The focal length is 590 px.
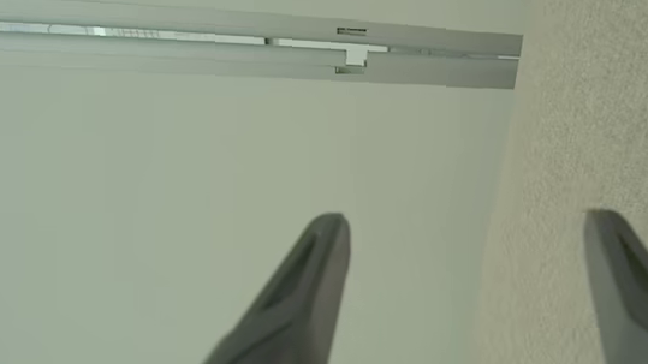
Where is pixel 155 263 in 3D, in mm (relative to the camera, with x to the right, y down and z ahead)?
(-241, 121, 939)

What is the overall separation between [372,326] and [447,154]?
346 millimetres

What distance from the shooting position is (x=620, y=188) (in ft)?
0.754

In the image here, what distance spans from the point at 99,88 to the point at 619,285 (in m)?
0.792

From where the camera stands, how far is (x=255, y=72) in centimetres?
77.1

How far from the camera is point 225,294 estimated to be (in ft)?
3.169

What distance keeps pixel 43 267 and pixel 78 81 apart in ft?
1.025

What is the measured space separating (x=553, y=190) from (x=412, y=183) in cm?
53.0

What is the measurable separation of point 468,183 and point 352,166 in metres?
0.167

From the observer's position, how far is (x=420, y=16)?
28.59 inches

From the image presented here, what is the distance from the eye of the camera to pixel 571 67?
0.293m

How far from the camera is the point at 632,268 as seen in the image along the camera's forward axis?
85mm

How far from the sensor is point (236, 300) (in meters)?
0.971

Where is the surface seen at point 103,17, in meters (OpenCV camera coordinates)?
(-0.251, -0.192, 0.753)

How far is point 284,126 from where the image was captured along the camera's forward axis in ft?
2.651

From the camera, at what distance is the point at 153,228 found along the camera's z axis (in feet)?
2.969

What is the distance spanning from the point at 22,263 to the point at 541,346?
0.836 meters

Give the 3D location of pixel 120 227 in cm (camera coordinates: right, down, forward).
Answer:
(-27.9, 6.5, 90.8)
